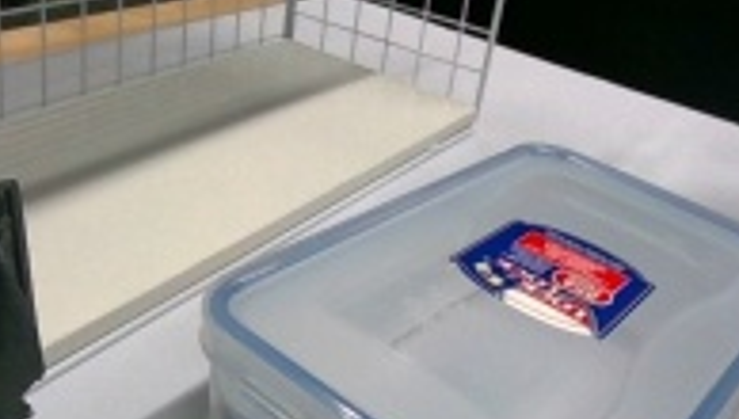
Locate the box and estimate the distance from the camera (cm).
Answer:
[508, 340], 22.8 cm

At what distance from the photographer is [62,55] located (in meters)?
0.50

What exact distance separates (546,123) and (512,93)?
0.05 m

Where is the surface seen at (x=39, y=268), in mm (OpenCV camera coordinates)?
(-124, 22, 310)

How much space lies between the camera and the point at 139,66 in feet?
1.65

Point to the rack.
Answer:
(28, 17)

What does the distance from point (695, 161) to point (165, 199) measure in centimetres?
34.4

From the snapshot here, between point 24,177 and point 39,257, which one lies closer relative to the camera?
point 39,257

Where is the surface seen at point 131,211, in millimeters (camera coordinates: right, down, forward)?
(-103, 1, 356)

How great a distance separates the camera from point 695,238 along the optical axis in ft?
0.96

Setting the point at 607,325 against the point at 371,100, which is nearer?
the point at 607,325

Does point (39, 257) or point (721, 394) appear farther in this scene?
point (39, 257)

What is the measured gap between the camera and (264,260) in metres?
0.24

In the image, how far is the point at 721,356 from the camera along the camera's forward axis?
0.778 ft

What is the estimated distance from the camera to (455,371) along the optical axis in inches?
8.40

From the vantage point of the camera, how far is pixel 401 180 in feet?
1.47

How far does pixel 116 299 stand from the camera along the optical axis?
0.30 meters

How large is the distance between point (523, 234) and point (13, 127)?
0.27 metres

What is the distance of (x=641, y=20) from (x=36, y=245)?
0.61 meters
